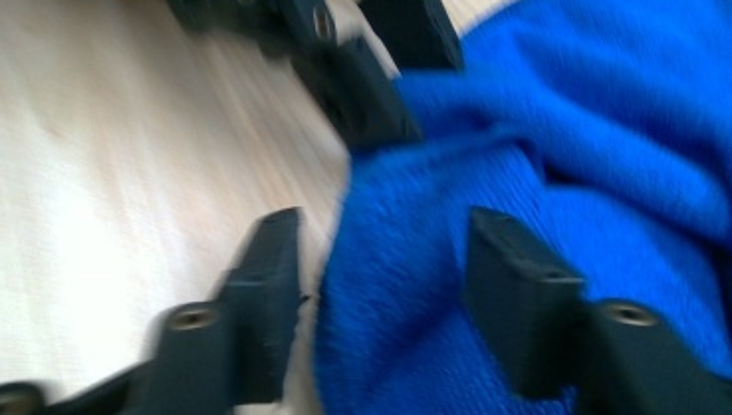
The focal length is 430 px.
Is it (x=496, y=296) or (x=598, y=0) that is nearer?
(x=496, y=296)

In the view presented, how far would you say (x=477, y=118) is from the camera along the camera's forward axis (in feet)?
0.426

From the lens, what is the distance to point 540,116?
4.82 inches

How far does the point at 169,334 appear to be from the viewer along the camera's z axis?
62 millimetres

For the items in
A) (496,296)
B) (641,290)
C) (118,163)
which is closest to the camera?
(496,296)

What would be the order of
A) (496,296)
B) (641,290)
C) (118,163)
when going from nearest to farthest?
(496,296), (641,290), (118,163)

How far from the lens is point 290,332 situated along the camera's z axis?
0.270ft

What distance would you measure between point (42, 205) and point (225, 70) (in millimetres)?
75

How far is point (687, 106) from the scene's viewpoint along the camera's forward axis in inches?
5.43

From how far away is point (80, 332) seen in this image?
0.110m

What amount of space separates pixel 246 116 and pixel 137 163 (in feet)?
0.129

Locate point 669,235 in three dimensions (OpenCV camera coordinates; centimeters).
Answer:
(8.3, 0.8, 12.1)

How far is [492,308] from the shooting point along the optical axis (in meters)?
0.084

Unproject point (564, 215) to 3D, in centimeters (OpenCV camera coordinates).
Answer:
(5.1, 0.2, 11.2)

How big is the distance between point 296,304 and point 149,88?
0.354 feet

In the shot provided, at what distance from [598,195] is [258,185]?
4.04 inches

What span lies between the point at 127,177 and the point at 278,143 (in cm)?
4.9

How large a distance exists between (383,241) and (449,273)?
0.019 metres

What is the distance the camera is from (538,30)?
178 millimetres

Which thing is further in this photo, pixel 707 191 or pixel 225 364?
pixel 707 191

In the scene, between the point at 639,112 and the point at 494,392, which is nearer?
the point at 494,392

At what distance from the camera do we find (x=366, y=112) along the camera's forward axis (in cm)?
12.7

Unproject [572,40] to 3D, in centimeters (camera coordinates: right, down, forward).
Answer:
(8.1, -6.5, 17.2)
